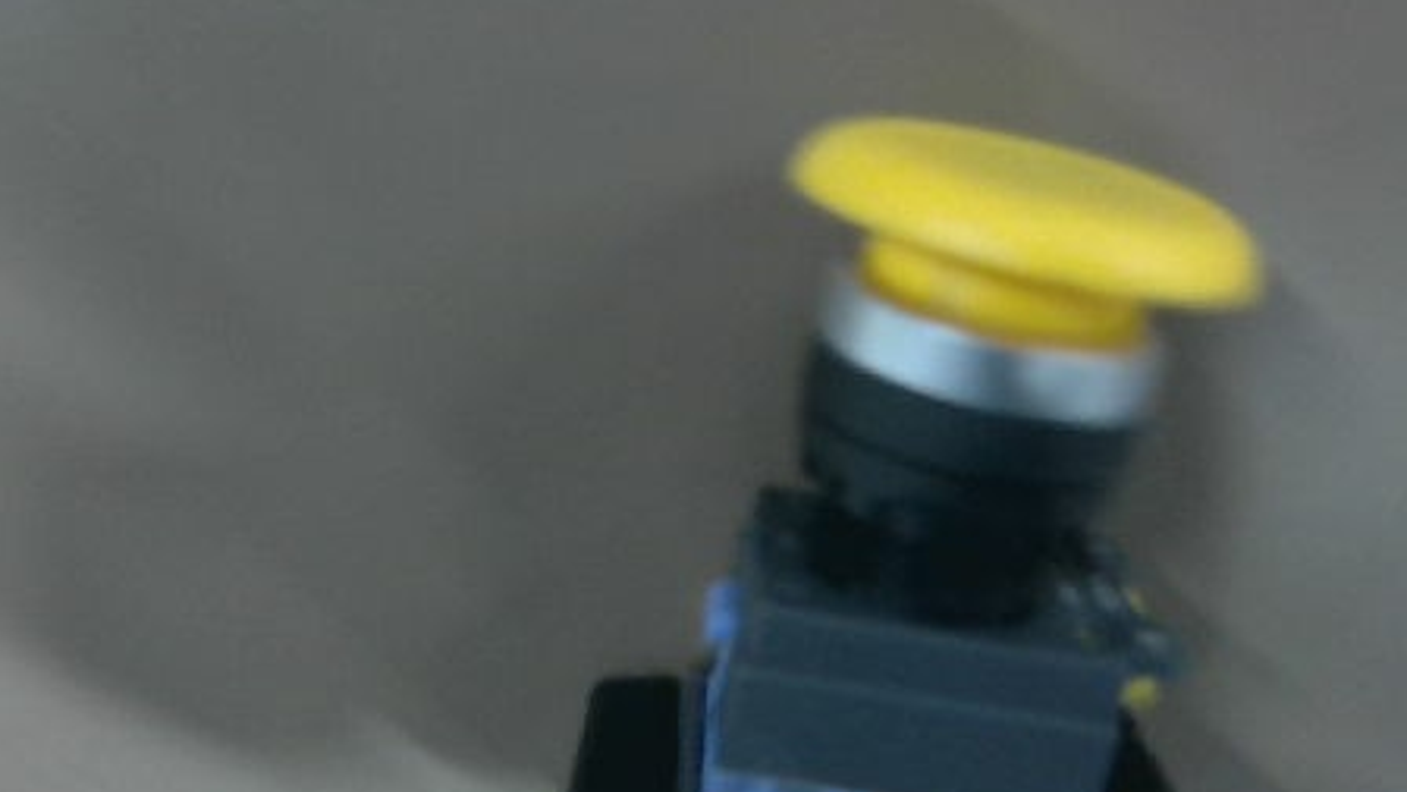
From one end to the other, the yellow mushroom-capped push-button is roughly 0.041 metres.
